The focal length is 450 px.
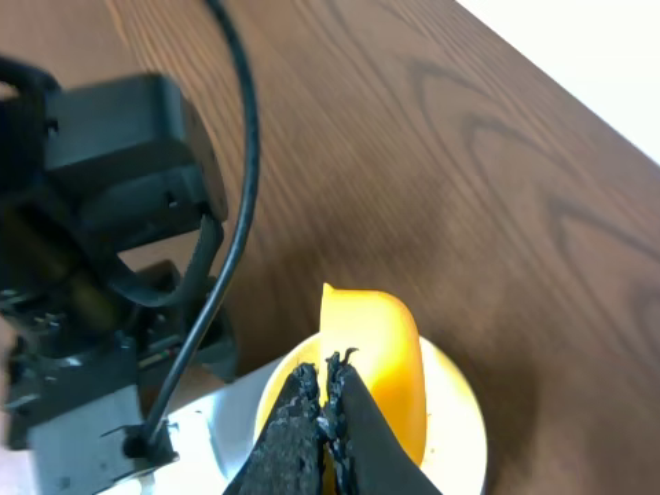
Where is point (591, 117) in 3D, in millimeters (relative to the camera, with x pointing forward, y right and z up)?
(424, 243, 121)

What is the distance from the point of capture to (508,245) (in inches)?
14.59

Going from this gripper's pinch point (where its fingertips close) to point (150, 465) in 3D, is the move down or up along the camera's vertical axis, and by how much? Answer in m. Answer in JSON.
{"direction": "down", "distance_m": 0.063}

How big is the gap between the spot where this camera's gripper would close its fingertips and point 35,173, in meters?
0.13

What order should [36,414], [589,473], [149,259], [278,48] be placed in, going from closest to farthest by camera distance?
[36,414] → [589,473] → [149,259] → [278,48]

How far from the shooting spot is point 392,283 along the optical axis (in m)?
0.36

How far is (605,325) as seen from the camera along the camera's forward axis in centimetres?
33.8

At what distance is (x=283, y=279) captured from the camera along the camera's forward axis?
0.37 metres

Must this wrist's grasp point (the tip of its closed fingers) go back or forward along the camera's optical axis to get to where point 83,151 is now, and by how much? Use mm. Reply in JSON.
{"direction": "forward", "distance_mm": 60}

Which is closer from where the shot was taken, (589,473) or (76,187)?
(76,187)

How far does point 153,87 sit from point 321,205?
0.788 feet

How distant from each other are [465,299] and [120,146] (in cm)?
27.7

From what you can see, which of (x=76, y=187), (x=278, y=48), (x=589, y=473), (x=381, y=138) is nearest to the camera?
(x=76, y=187)

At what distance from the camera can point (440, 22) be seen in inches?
19.46

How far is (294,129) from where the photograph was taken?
438 millimetres

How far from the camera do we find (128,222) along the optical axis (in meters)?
0.18

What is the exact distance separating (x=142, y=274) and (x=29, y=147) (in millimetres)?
124

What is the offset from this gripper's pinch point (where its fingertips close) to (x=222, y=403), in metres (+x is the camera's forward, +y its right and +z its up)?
(0.209, -0.069, -0.073)

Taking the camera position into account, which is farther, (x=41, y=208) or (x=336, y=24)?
(x=336, y=24)

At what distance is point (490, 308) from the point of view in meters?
0.35

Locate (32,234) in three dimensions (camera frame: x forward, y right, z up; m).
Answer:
(0.178, -0.123, 0.005)

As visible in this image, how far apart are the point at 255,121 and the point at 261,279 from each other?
0.732 feet

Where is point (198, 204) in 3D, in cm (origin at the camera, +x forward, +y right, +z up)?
(18.3, -5.5, 1.8)

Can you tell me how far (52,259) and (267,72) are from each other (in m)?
0.35

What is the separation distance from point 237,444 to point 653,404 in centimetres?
28.3

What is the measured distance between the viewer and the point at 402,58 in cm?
47.3

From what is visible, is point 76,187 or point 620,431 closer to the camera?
point 76,187
